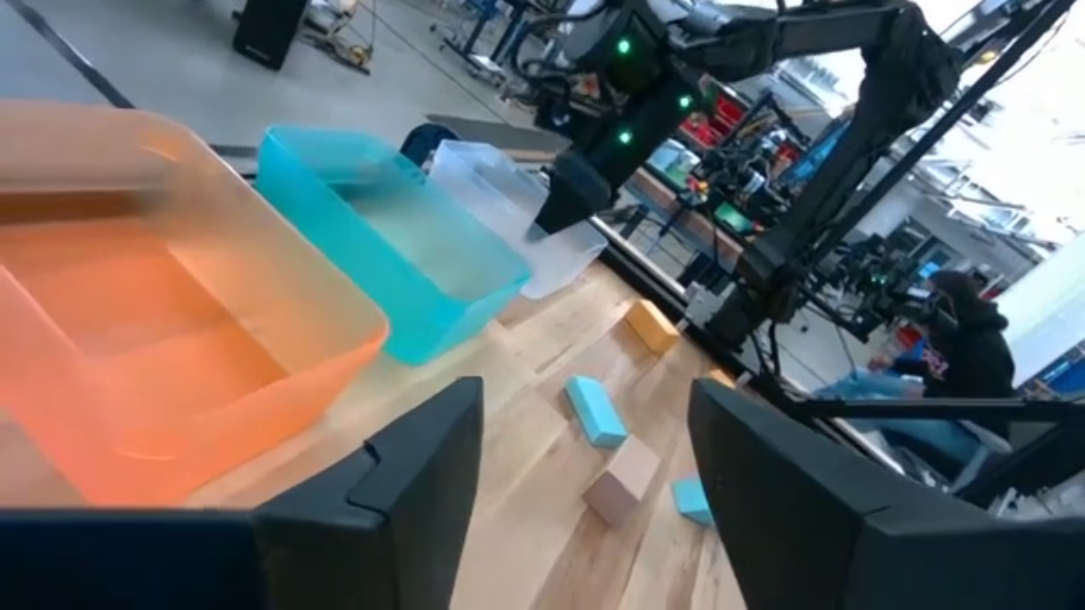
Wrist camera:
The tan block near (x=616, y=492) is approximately 3cm in width.
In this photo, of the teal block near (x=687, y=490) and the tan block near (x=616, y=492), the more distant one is the teal block.
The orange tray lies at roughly 28cm from the camera.
